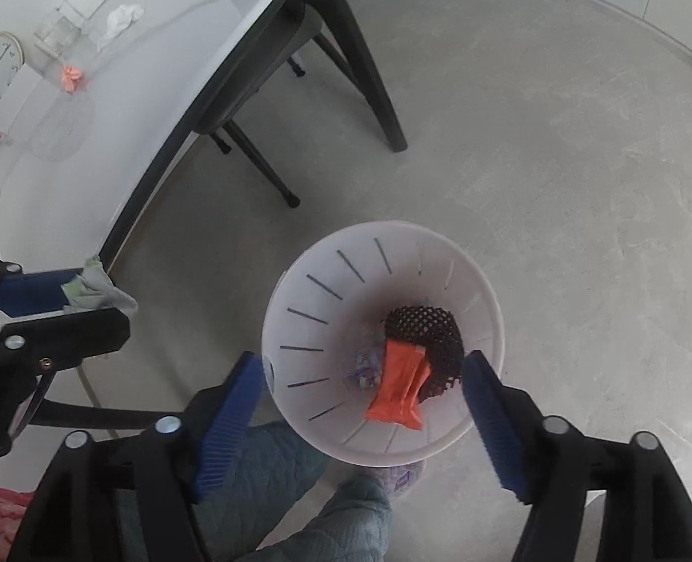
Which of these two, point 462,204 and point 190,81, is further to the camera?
point 462,204

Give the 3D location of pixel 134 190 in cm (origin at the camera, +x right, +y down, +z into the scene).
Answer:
(-13.1, -5.4, 17.8)

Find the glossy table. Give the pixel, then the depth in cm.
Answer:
(151,87), 20.2 cm

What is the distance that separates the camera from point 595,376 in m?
0.658

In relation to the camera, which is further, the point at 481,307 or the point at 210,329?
the point at 210,329

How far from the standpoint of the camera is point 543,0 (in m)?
0.951

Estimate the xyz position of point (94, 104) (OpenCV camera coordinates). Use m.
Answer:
(-0.257, -0.174, 0.242)

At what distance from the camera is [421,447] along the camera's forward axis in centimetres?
30.2

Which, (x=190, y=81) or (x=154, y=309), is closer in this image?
(x=190, y=81)

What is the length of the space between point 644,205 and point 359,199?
2.836 ft

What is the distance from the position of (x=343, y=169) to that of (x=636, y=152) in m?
0.956

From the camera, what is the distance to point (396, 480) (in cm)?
71.8

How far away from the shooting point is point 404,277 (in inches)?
18.15

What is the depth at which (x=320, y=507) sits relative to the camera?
2.529 ft

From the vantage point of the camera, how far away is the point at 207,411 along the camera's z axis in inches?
3.11

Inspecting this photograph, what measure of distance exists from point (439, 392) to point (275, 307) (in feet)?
0.778

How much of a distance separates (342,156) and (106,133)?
85.9 centimetres

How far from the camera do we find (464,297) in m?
0.379
